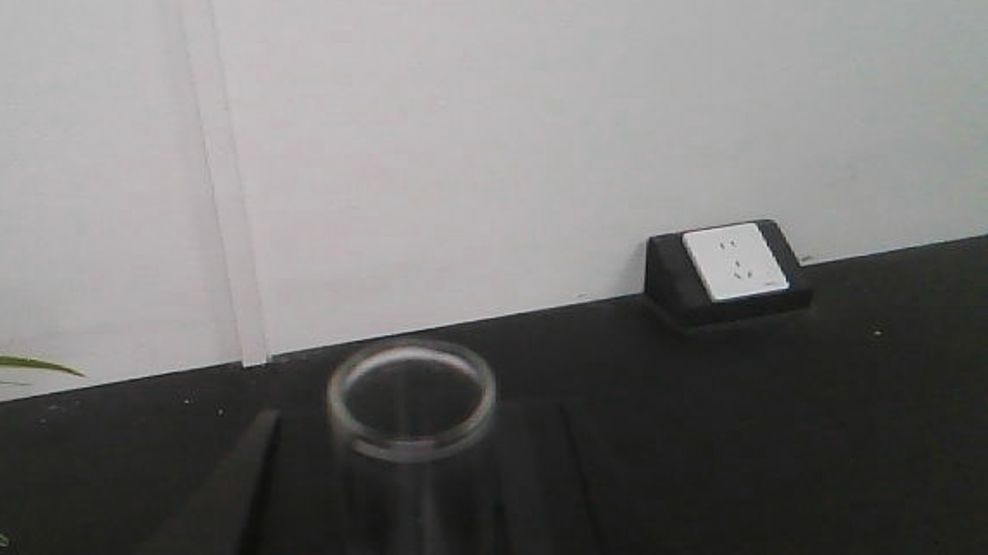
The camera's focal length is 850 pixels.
Query: Does the white wall socket at <736, 265> surpass 4in in width?
Result: nope
Query: Please report the distance between the lens and the white wall socket at <736, 265>.
Result: 35.0in
